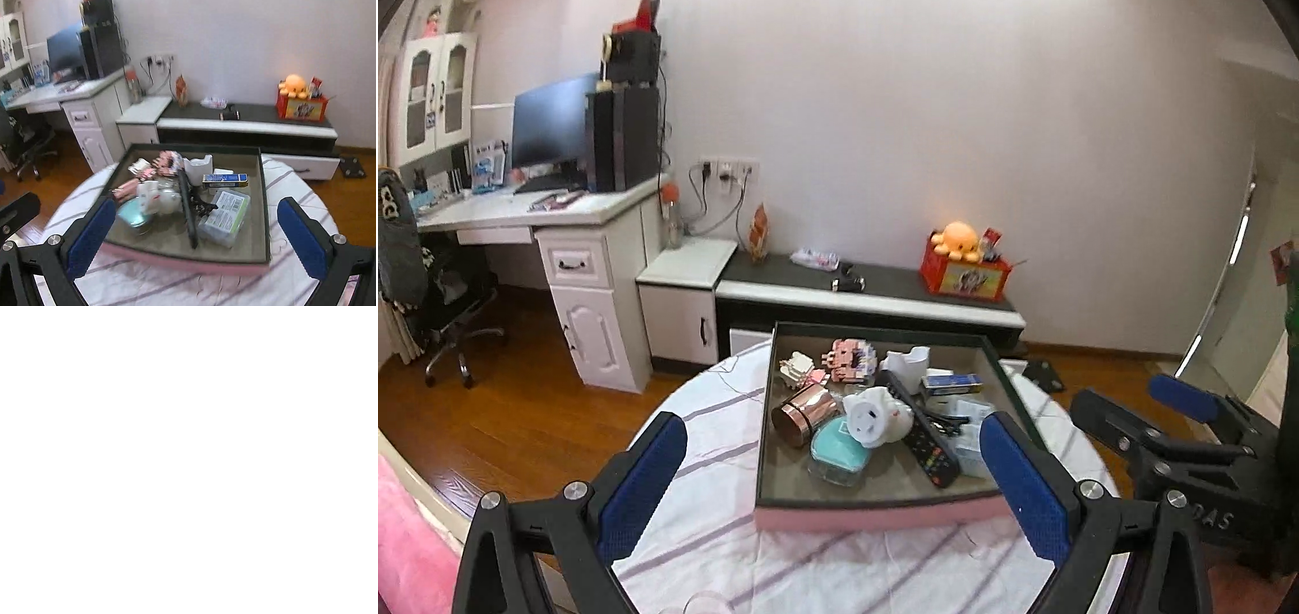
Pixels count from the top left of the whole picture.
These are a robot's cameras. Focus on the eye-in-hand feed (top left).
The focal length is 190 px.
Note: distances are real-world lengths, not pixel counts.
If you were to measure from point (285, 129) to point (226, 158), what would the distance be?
851mm

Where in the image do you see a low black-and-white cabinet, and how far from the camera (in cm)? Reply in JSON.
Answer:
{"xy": [246, 126], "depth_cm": 112.5}

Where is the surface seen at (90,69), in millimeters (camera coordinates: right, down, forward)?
(-671, -557, 1107)

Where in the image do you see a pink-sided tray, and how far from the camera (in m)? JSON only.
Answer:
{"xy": [199, 261], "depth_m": 0.218}

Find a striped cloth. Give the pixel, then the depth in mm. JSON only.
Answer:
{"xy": [167, 299], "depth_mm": 217}

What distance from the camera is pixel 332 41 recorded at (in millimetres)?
893

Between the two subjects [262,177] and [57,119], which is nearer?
[262,177]

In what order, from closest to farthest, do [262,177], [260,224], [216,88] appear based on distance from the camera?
1. [260,224]
2. [262,177]
3. [216,88]

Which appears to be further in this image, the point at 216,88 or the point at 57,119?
the point at 57,119

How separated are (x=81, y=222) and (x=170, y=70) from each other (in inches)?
56.38

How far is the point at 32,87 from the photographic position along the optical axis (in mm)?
1615

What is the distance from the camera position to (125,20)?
1.160m

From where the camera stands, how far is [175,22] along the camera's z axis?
1116 mm

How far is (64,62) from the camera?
131.5 centimetres

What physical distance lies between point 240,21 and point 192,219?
1.254 metres

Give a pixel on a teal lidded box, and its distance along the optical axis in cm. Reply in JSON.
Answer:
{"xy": [133, 211], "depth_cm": 30.6}

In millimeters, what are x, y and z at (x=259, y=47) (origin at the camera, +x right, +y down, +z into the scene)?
(477, -702, 1100)

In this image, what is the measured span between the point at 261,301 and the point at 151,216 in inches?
8.61

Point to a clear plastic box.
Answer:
[226,217]

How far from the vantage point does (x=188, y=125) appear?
1.191 m

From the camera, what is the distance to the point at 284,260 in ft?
0.782

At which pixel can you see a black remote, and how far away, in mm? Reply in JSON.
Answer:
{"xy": [187, 205], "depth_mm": 295}

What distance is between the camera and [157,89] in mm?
1471
